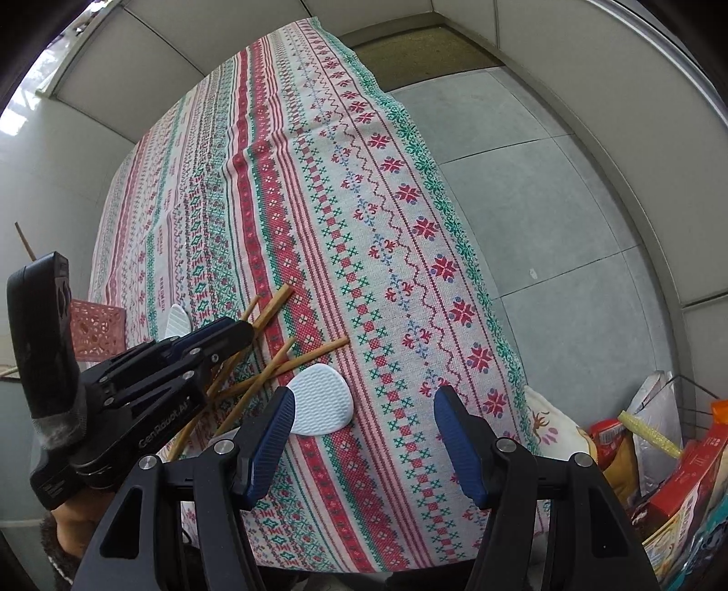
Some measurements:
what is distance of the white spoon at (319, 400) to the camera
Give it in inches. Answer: ~6.9 in
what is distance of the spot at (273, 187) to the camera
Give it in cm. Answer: ~21.3 cm
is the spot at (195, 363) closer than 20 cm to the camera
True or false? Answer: true
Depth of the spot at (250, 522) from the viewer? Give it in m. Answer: ~0.186 m
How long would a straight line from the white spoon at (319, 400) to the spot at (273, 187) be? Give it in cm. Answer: ~17.7 cm
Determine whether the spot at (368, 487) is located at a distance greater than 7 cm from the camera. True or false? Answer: true
